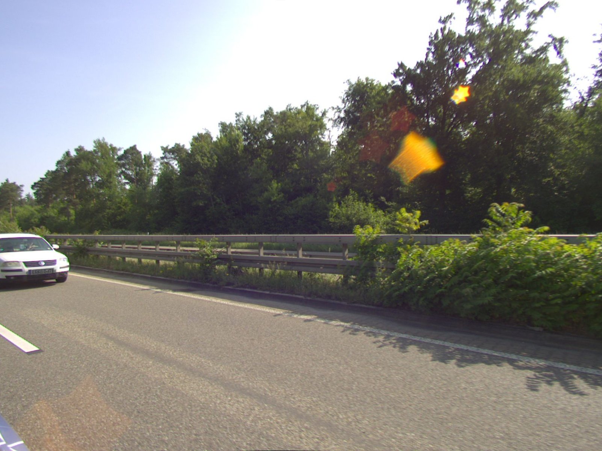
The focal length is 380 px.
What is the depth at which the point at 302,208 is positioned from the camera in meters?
40.9

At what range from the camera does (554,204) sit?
27.5 metres

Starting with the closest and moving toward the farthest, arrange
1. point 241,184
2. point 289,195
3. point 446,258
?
point 446,258
point 289,195
point 241,184

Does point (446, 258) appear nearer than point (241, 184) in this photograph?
Yes

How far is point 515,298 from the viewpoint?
17.9 feet

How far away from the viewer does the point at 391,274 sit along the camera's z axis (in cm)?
680

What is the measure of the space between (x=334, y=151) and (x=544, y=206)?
4684 cm

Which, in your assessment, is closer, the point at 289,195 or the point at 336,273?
the point at 336,273

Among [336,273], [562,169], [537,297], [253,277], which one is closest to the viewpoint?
[537,297]

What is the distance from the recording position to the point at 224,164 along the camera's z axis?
50.9 metres

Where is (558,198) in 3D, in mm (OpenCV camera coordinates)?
(18035, -1842, 27341)

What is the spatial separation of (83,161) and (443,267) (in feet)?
285

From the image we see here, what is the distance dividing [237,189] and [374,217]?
71.9ft

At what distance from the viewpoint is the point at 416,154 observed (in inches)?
1087

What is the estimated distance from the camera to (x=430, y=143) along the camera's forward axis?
92.2 feet

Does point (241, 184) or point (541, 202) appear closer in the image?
point (541, 202)

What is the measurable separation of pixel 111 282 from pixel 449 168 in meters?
25.6

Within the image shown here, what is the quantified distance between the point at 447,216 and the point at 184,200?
31.7 meters

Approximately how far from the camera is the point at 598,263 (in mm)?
5190

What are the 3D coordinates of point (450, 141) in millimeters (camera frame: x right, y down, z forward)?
(10941, -6011, 28155)

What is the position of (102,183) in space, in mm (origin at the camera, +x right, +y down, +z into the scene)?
(-41946, -8656, 77382)

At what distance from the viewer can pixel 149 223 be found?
2592 inches

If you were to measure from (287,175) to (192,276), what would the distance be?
44923 mm
